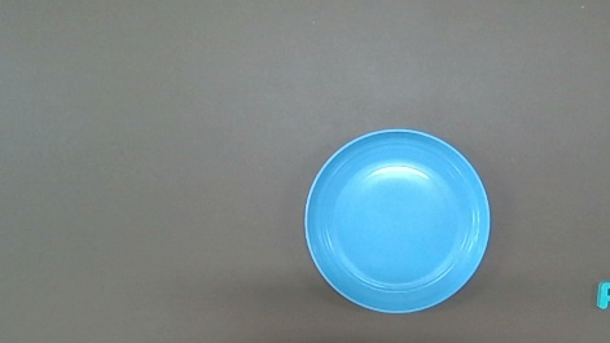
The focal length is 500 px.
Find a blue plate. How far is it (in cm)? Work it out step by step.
Position in the image: (396, 215)
Edges: (332, 156), (461, 285)
Apparent span = sqrt((461 - 332)^2 + (285 - 156)^2) = 182 px
Actual span ≈ 19.6 cm
Depth = focal length * actual span / apparent span = 500 * 19.6 / 182 = 53.8 cm
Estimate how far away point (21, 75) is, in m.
0.531
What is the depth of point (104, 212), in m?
0.554
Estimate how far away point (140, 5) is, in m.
0.523
